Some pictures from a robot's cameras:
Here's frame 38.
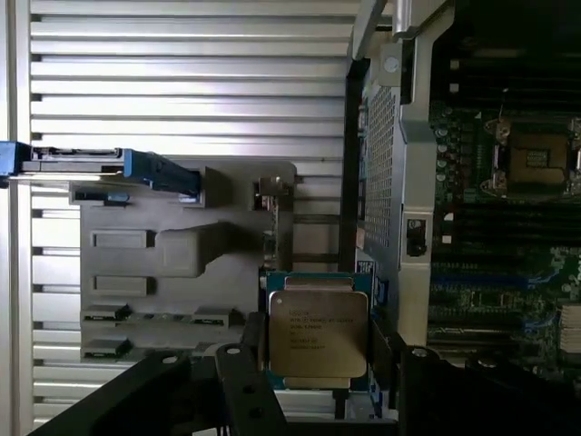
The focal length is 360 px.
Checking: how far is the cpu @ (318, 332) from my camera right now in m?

The cpu @ (318, 332) sits about 0.139 meters away.

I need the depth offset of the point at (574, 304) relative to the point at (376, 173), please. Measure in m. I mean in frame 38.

0.079 meters, approximately.

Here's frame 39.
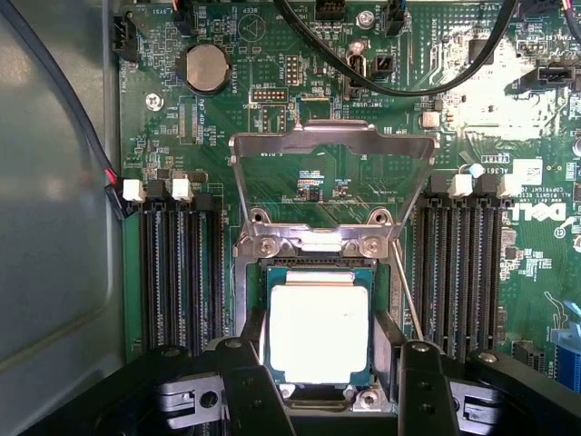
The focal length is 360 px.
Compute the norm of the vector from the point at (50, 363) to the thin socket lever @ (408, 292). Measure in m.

Looks like 0.144 meters.

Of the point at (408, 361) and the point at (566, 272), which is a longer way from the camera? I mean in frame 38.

The point at (566, 272), by depth.

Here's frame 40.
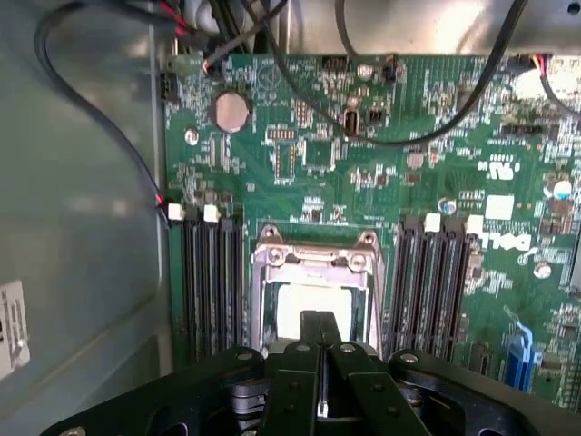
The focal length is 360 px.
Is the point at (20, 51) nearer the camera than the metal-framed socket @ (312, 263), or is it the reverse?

The closer one is the point at (20, 51).

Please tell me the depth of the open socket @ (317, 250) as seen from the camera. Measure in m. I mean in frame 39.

Somewhere near 0.159 meters.

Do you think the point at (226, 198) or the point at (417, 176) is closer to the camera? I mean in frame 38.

The point at (417, 176), I think.

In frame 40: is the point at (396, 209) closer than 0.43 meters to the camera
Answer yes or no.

Yes

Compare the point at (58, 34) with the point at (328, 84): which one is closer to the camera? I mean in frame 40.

The point at (58, 34) is closest.

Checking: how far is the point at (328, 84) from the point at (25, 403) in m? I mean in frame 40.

Best guess: 0.190 meters.

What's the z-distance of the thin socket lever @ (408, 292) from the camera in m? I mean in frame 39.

Its depth is about 0.163 meters.

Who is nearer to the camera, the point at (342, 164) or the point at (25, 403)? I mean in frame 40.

The point at (25, 403) is closest.

